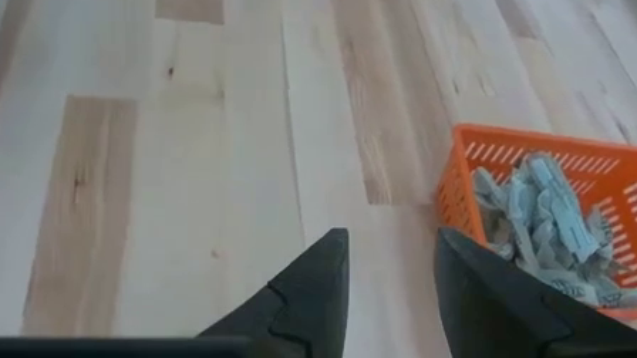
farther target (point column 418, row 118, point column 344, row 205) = point column 418, row 118
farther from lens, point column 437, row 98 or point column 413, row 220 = point column 437, row 98
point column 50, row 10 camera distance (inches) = 12.2
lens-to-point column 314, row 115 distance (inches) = 12.5
